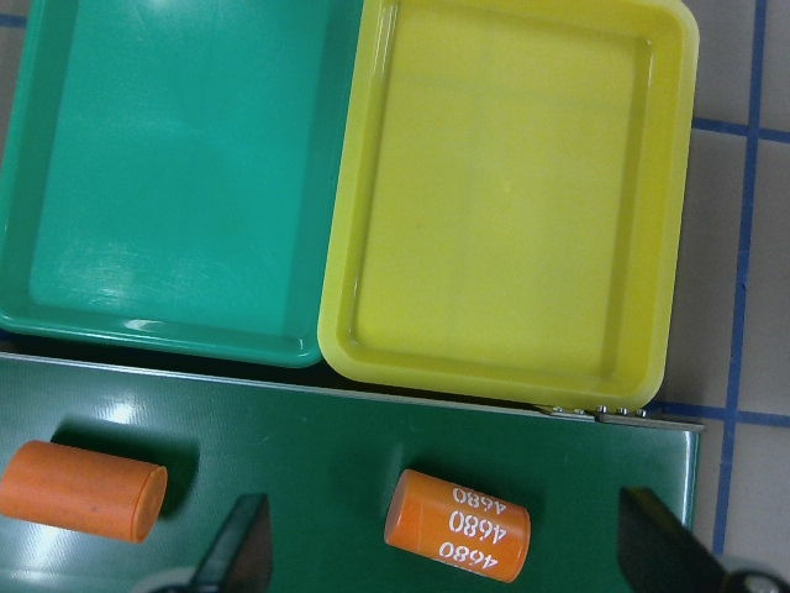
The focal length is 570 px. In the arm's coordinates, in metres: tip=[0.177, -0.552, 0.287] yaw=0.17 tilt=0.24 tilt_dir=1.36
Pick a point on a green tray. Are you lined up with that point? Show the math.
Green tray: pixel (177, 132)
Where the gripper would land: (389, 420)
Error right in the image ≈ -0.155 m
Error up in the image ≈ 0.215 m
Image right, in the arm's axes = (cos(yaw), sin(yaw)) = (cos(0.17), sin(0.17)) = (0.986, 0.169)
Image up, in the arm's axes = (-sin(yaw), cos(yaw)) = (-0.169, 0.986)
Move = error right × image right + error up × image up = -0.155 × (0.986, 0.169) + 0.215 × (-0.169, 0.986) = (-0.189, 0.186) m
Target = tip + move = (0.177, -0.552) + (-0.189, 0.186) = (-0.012, -0.366) m
Length of the move = √((-0.189)² + 0.186²) = 0.265 m
Lined up (within 0.02 m)? 0.265 ≥ 0.02, so no
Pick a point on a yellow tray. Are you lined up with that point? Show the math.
Yellow tray: pixel (506, 225)
Where the gripper would land: (389, 420)
Error right in the image ≈ 0.100 m
Error up in the image ≈ 0.143 m
Image right, in the arm's axes = (cos(yaw), sin(yaw)) = (cos(0.17), sin(0.17)) = (0.986, 0.169)
Image up, in the arm's axes = (-sin(yaw), cos(yaw)) = (-0.169, 0.986)
Move = error right × image right + error up × image up = 0.100 × (0.986, 0.169) + 0.143 × (-0.169, 0.986) = (0.074, 0.158) m
Target = tip + move = (0.177, -0.552) + (0.074, 0.158) = (0.251, -0.394) m
Length of the move = √(0.074² + 0.158²) = 0.174 m
Lined up (within 0.02 m)? 0.174 ≥ 0.02, so no
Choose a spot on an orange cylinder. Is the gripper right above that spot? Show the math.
Orange cylinder: pixel (64, 487)
Where the gripper would land: (389, 420)
Error right in the image ≈ -0.194 m
Error up in the image ≈ -0.031 m
Image right, in the arm's axes = (cos(yaw), sin(yaw)) = (cos(0.17), sin(0.17)) = (0.986, 0.169)
Image up, in the arm's axes = (-sin(yaw), cos(yaw)) = (-0.169, 0.986)
Move = error right × image right + error up × image up = -0.194 × (0.986, 0.169) + (-0.031) × (-0.169, 0.986) = (-0.186, -0.063) m
Target = tip + move = (0.177, -0.552) + (-0.186, -0.063) = (-0.009, -0.615) m
Length of the move = √((-0.186)² + (-0.063)²) = 0.196 m
Lined up (within 0.02 m)? 0.196 ≥ 0.02, so no
